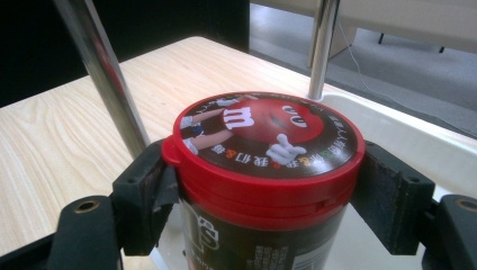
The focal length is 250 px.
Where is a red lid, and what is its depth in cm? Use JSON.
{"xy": [263, 150], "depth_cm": 7.0}
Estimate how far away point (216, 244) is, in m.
0.073
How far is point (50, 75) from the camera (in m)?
0.666
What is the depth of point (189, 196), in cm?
7.2
